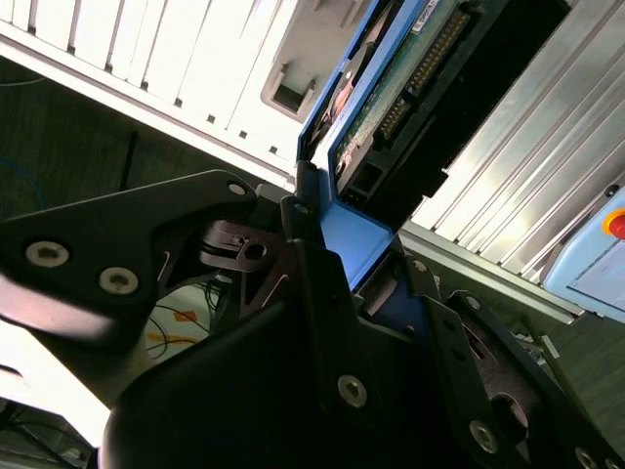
pixel (x=38, y=70) range from camera = 41.7 cm
pixel (x=548, y=149) distance from viewpoint = 46.1 cm
shallower of pixel (x=21, y=256) and pixel (x=225, y=119) = pixel (x=21, y=256)
